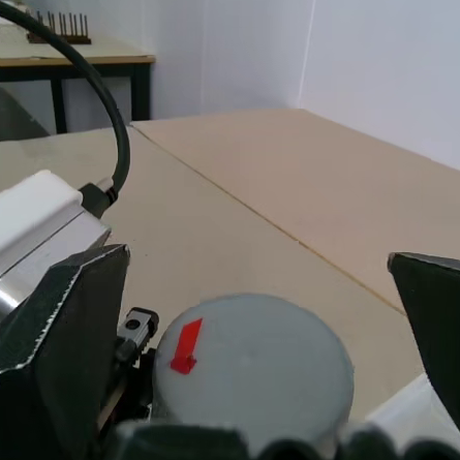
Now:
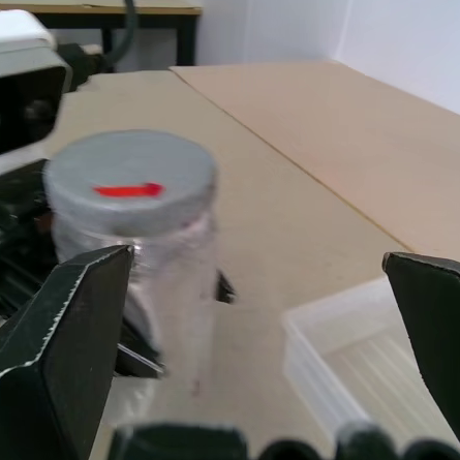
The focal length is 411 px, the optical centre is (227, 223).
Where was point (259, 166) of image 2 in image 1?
[244, 235]
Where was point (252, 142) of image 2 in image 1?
[230, 205]
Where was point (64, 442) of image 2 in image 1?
on the gripper
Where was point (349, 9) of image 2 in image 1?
[307, 57]
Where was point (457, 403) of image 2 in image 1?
on the gripper
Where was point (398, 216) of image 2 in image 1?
hidden
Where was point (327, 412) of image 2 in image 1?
out of view
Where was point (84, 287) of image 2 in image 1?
on the gripper
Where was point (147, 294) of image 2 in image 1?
out of view
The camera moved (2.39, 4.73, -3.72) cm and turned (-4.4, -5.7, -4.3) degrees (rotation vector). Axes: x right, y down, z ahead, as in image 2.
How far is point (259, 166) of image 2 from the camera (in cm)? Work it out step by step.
In image 1: (244, 235)
Lens distortion: small
Without the rotation = (244, 235) rotated by (4.4, 5.7, 4.3) degrees = (285, 206)
Shift in y = 206 − 166 = 40 px
Pixels from centre = 206 − 223 = -17 px
Depth = (focal length × move down − pixels from centre × move ahead) ÷ shift = (411 × 4.73 − (-17) × (-3.72)) ÷ 40 = (1944.03 − 63.24) ÷ 40 = 1880.79 ÷ 40 = 47.0 cm
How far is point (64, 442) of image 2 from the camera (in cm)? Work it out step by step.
In image 1: it moves with the camera, so can't triangulate
Estimated depth ≈ 6.3 cm
